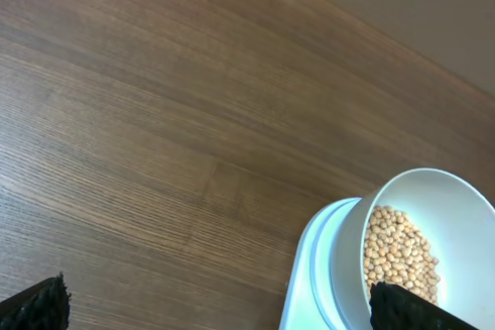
| the bowl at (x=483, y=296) fingertip range | 12.1 in |
